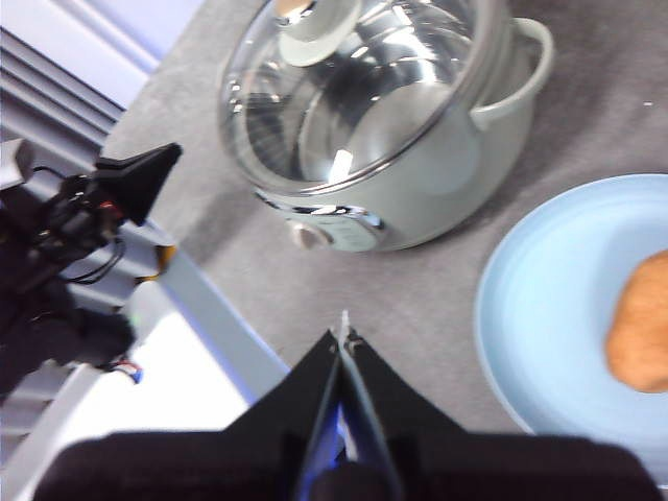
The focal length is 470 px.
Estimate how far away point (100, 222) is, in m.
0.433
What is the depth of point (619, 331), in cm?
27.7
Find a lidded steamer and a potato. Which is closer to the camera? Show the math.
Lidded steamer: pixel (418, 157), depth ≈ 31.1 cm
Potato: pixel (642, 325), depth ≈ 27.0 cm
Depths: 27.0 < 31.1
Answer: potato
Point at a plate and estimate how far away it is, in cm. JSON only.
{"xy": [543, 314], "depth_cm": 34.6}
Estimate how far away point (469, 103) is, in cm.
29.7
